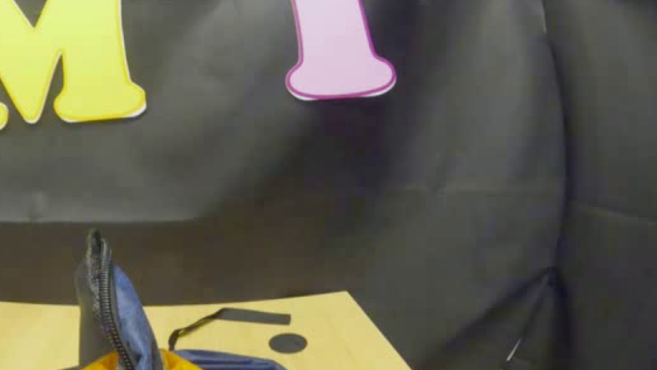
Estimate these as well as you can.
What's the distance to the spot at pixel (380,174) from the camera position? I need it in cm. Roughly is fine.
~66 centimeters

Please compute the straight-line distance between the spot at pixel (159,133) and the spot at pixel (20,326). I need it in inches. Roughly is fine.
~17 inches

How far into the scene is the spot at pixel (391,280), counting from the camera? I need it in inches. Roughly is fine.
~28 inches

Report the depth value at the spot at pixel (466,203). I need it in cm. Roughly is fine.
~69 centimeters

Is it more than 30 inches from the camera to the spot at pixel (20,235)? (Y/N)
N

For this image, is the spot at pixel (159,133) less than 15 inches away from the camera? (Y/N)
N

